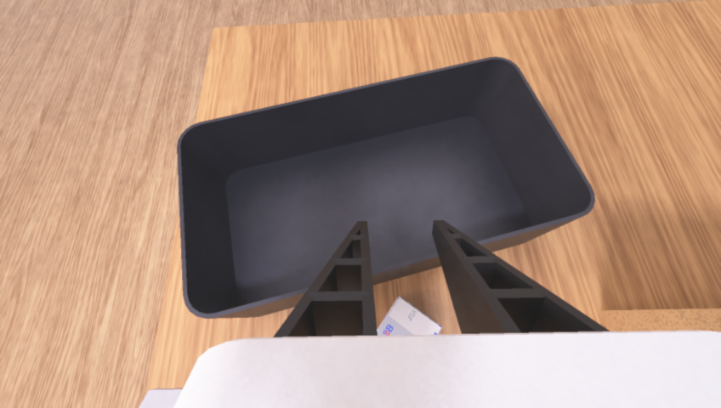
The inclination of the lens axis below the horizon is 69 degrees.
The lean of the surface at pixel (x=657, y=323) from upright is 0 degrees.
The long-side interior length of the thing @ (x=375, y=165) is 24 cm.
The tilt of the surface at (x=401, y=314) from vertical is 90 degrees.
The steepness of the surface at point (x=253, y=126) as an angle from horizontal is 90 degrees.
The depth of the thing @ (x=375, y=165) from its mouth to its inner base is 7 cm.
